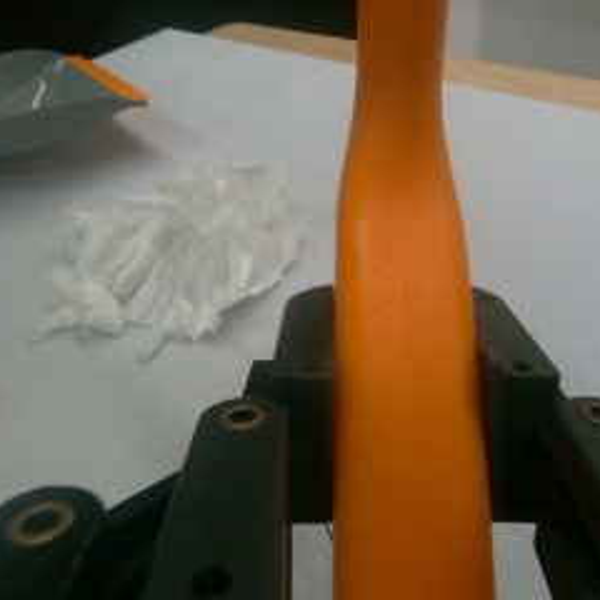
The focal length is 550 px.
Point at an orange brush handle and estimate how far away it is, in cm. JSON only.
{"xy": [413, 553], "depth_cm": 7.2}
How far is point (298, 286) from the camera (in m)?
0.282
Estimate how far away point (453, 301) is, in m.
0.088
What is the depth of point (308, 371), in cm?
7.8
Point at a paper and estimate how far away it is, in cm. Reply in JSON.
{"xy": [186, 248], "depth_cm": 26.9}
